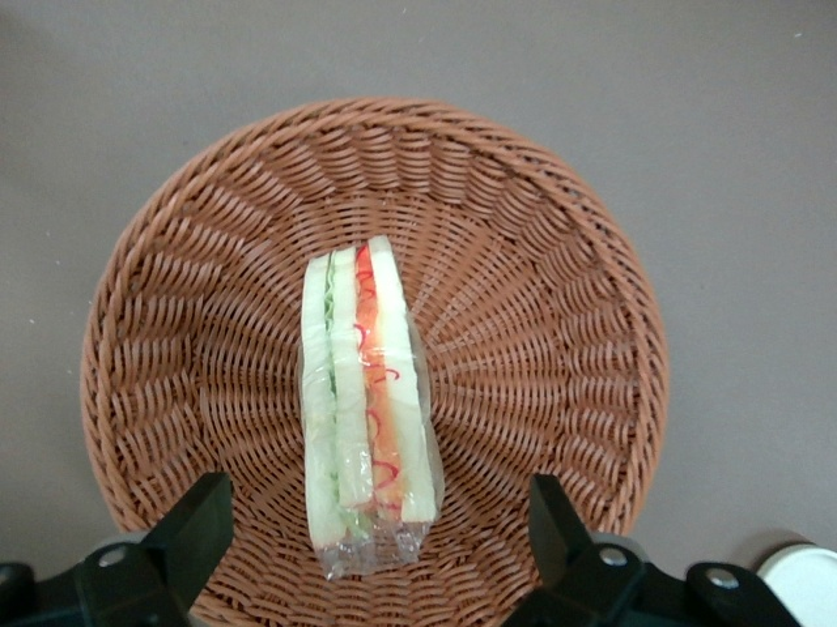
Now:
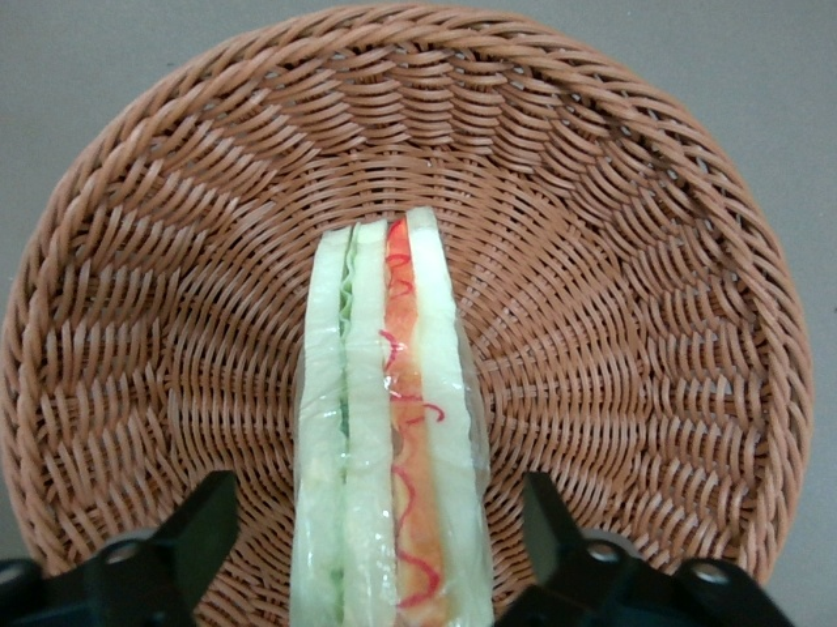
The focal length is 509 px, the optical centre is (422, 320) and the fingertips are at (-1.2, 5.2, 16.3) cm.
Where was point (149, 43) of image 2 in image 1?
[168, 129]
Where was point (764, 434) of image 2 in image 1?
[637, 379]
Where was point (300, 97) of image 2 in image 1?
[285, 165]
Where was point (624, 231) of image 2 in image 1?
[531, 241]
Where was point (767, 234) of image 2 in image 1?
[622, 240]
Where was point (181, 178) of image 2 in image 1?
[203, 228]
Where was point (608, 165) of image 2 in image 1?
[510, 195]
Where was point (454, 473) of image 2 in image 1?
[406, 409]
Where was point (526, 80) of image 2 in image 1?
[443, 142]
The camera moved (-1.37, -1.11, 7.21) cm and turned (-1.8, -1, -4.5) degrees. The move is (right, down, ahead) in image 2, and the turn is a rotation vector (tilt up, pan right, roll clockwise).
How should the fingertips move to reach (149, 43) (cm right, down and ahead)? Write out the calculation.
Match in image 1: (168, 129)
Lens distortion: small
Without the rotation = (168, 129) rotated by (1.8, 1, 4.5) degrees = (192, 93)
Shift in y = 93 - 43 = 50 px
Pixels from centre = 93 - 320 = -227 px
Depth = (focal length × move down - pixels from centre × move ahead) / shift = (509 × (-1.11) - (-227) × 7.21) / 50 = (-564.99 - (-1636.67)) / 50 = 1071.68 / 50 = 21.4 cm
Right of the camera ≈ -11.6 cm
Down from the camera ≈ -11.8 cm
From the fingertips = (right, down, depth) - fingertips = (-11.6, -11.8, 21.4) - (-1.2, 5.2, 16.3) = (-10.4, -17.0, 5.1) cm
Between the fingers? no
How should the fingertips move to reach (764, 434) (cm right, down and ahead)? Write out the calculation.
Match in image 1: (637, 379)
Lens distortion: small
Without the rotation = (637, 379) rotated by (1.8, 1, 4.5) degrees = (642, 380)
Shift in x = 642 - 764 = -122 px
Pixels from centre = 642 - 422 = 220 px
Depth = (focal length × move right - pixels from centre × move ahead) / shift = (509 × (-1.37) - 220 × 7.21) / (-122) = (-697.33 - 1586.2) / (-122) = -2283.53 / (-122) = 18.7 cm
Right of the camera ≈ 12.7 cm
Down from the camera ≈ 4.3 cm
From the fingertips = (right, down, depth) - fingertips = (12.7, 4.3, 18.7) - (-1.2, 5.2, 16.3) = (13.9, -0.9, 2.4) cm
Between the fingers? no
